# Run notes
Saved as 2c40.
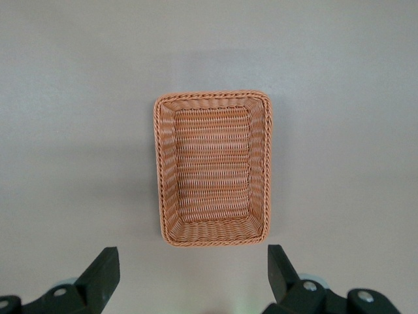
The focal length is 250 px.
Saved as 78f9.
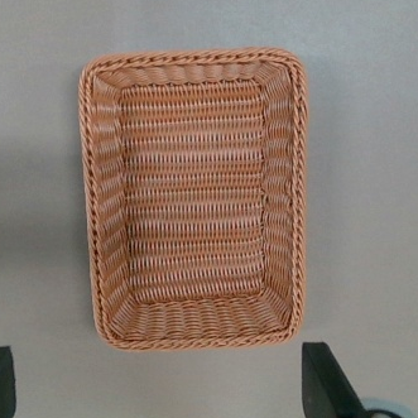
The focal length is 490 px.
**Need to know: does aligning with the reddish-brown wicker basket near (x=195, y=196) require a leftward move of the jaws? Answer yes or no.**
No.

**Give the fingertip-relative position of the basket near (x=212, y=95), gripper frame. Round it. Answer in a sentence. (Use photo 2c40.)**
It's 2 cm right, 14 cm up and 37 cm forward.

